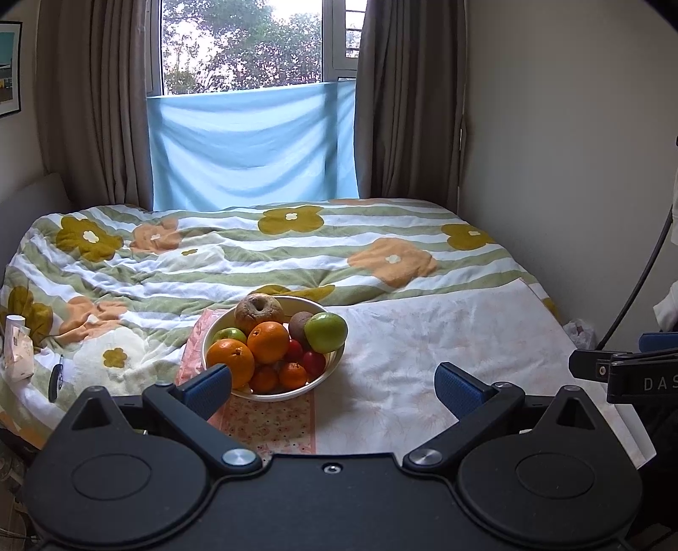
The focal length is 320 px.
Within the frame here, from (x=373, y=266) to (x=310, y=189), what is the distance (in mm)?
882

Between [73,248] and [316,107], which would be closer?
[73,248]

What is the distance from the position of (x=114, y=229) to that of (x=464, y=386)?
1490 millimetres

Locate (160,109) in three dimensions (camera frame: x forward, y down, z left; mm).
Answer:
(1248, -955, 890)

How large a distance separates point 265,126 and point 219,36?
59.0 centimetres

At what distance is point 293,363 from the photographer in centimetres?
40.1

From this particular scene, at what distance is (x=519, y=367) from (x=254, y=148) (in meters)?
1.548

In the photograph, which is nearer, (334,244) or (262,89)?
(334,244)

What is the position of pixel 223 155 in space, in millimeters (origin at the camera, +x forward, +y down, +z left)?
(1477, -727, 570)

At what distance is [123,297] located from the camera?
2.865 ft

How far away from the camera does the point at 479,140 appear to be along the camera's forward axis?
1274 mm

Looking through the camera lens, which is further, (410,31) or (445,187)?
(445,187)

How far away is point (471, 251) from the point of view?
3.434 ft

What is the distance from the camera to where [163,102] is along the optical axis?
123.1cm

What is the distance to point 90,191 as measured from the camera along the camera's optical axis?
3.977 ft

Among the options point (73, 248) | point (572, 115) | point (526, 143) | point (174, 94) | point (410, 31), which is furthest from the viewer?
point (174, 94)

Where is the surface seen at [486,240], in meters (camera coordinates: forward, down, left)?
(1.112, -0.209, -0.597)

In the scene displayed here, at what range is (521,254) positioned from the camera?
115.1 centimetres

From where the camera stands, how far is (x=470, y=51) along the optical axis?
1.110 m

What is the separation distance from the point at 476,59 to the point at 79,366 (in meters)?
1.930

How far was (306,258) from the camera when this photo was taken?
1.030m

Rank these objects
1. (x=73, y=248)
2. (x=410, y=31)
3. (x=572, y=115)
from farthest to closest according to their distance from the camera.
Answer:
(x=410, y=31), (x=73, y=248), (x=572, y=115)

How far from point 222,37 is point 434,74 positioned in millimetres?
1081
